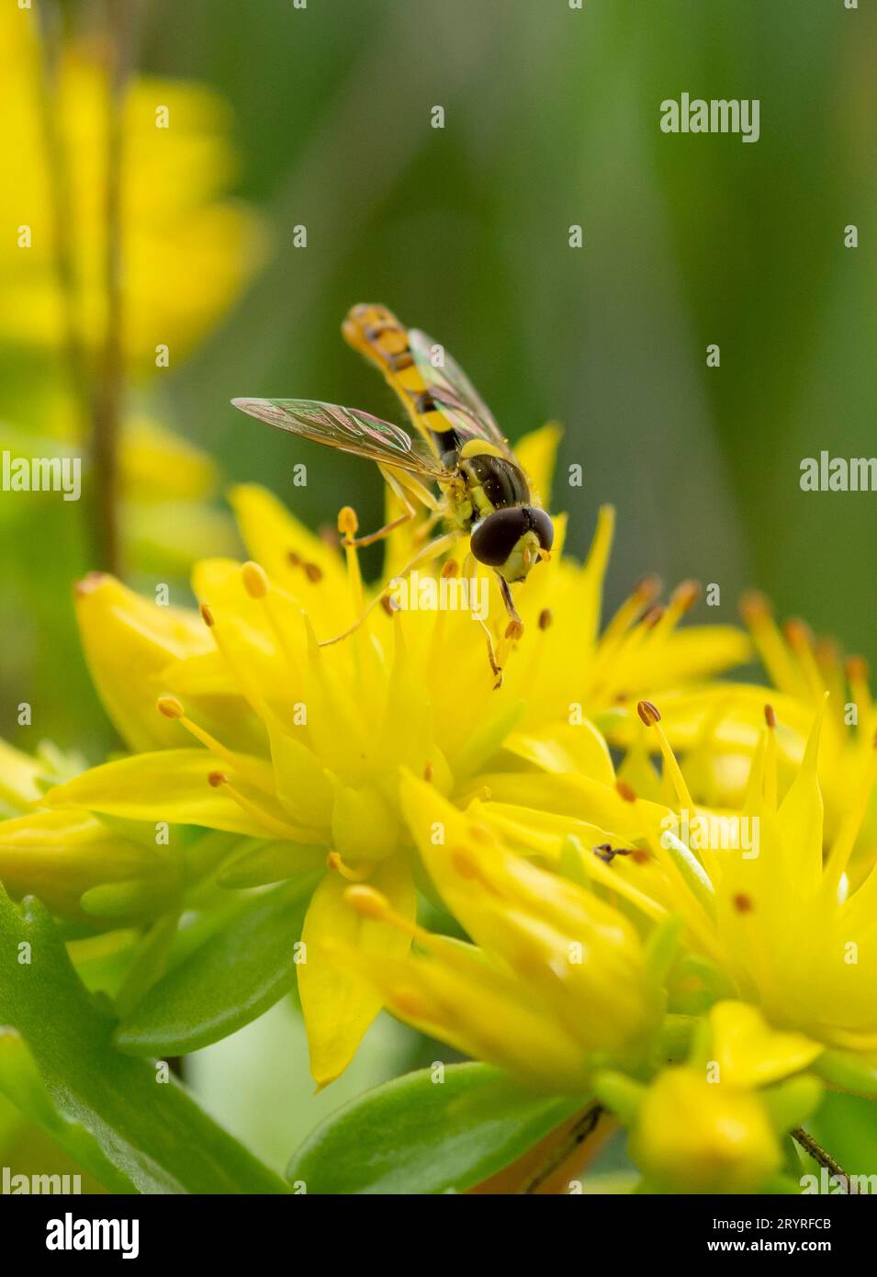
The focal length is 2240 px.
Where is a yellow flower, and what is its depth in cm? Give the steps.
Pixel: (353, 711)
Edge pixels: (0, 860), (736, 635)
Apparent size = sqrt((736 - 0)^2 + (860 - 635)^2) = 770 px
Actual size: about 1.9 cm
Distance = focal length * actual size / apparent size = 2240 * 1.9 / 770 = 5.5 cm
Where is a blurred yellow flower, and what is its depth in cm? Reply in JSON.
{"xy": [517, 963], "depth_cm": 4.6}
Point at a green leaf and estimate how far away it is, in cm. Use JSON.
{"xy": [426, 1133], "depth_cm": 5.0}
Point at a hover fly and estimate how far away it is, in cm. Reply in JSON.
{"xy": [432, 454], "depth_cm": 6.2}
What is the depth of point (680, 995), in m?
0.049
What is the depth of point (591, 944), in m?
0.046
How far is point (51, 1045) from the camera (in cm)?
5.0
